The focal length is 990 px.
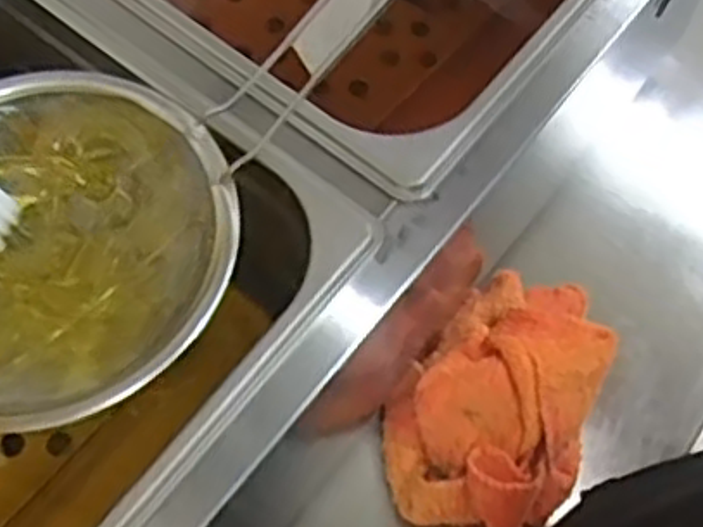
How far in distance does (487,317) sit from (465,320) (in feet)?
0.043

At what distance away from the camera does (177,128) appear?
0.379 meters

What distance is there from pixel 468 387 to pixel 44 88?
24.2 centimetres

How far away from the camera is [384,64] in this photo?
1.840 feet

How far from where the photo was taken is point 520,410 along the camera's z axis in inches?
18.94

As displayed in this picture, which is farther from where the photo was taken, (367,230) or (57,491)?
(57,491)

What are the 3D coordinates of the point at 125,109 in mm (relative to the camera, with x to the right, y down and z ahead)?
(-87, -59, 383)

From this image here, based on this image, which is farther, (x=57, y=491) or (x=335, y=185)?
(x=57, y=491)

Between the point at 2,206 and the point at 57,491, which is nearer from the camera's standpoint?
the point at 2,206

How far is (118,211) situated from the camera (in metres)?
0.377

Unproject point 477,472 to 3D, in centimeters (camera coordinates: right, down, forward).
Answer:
(6.1, 10.0, 48.0)

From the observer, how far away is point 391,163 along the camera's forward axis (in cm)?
40.9

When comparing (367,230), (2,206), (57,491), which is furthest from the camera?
(57,491)

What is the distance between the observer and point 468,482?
0.481 metres

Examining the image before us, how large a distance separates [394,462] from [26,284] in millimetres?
226

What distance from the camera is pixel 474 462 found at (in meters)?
0.483

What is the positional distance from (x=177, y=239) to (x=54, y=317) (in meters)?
0.052

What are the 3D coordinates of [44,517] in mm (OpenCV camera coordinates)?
(-140, 116, 470)

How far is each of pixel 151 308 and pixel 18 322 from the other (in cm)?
4.9

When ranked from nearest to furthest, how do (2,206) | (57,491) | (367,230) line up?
(2,206) → (367,230) → (57,491)

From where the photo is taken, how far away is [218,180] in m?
0.370

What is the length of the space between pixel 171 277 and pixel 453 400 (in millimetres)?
182

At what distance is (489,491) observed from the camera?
0.476 meters
